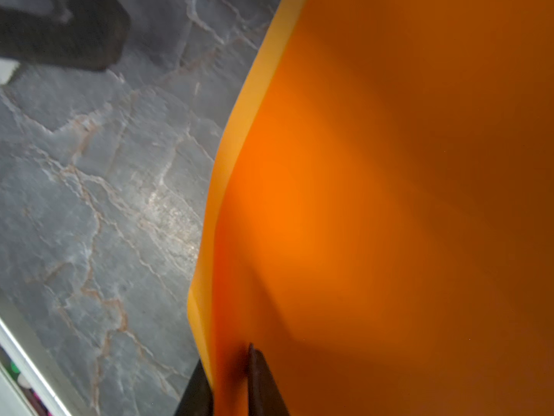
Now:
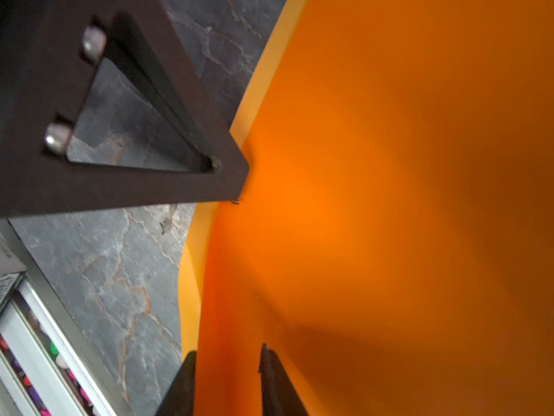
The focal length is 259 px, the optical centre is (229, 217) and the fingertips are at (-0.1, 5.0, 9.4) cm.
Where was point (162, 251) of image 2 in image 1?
[139, 258]
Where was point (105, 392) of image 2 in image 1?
[76, 415]
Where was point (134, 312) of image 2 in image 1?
[107, 328]
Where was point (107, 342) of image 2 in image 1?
[77, 362]
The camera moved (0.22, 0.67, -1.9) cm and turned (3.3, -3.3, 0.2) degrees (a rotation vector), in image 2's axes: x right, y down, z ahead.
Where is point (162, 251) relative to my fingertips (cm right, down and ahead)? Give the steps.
In image 1: (139, 258)
Lens distortion: small
Without the rotation = (139, 258) rotated by (-3.3, 3.3, -0.2) degrees = (155, 273)
Disparity in y = 273 − 251 = 22 px
Pixels from centre = 273 − 217 = 56 px
Depth = (focal length × move down − pixels from centre × move ahead) / disparity = (259 × 0.67 − 56 × (-1.9)) / 22 = (173.53 − (-106.4)) / 22 = 279.93 / 22 = 12.7 cm
Right of the camera ≈ -3.3 cm
Down from the camera ≈ 1.5 cm
From the fingertips = (right, down, depth) − fingertips = (-3.3, 1.5, 12.7) − (-0.1, 5.0, 9.4) = (-3.2, -3.5, 3.3) cm
Between the fingers? no
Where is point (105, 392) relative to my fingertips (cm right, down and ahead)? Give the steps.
In image 1: (76, 415)
Lens distortion: small
Without the rotation = (76, 415) rotated by (-3.3, 3.3, -0.2) degrees = (90, 433)
Disparity in y = 433 − 392 = 41 px
Pixels from centre = 433 − 217 = 216 px
Depth = (focal length × move down − pixels from centre × move ahead) / disparity = (259 × 0.67 − 216 × (-1.9)) / 41 = (173.53 − (-410.4)) / 41 = 583.93 / 41 = 14.2 cm
Right of the camera ≈ -6.9 cm
Down from the camera ≈ 9.0 cm
From the fingertips = (right, down, depth) − fingertips = (-6.9, 9.0, 14.2) − (-0.1, 5.0, 9.4) = (-6.8, 4.0, 4.8) cm
Between the fingers? no
